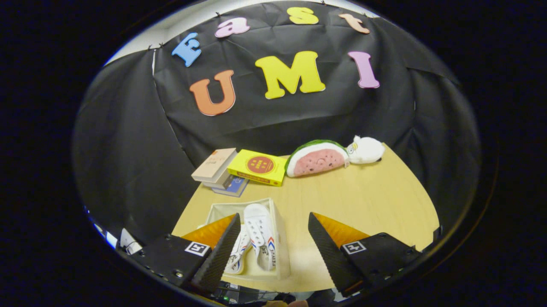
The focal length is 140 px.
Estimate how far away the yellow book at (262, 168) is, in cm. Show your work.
Actual span ≈ 27.1 cm
Opposite edges: (231, 161), (284, 173)
Span in pixels = √((284 - 231)² + (173 - 161)²) = 54 px
Distance from the camera = focal length × actual span / span in pixels = 140 × 27.1 / 54 = 70.3 cm
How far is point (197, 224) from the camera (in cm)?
45.6
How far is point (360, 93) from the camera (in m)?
0.657
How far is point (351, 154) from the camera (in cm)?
60.4
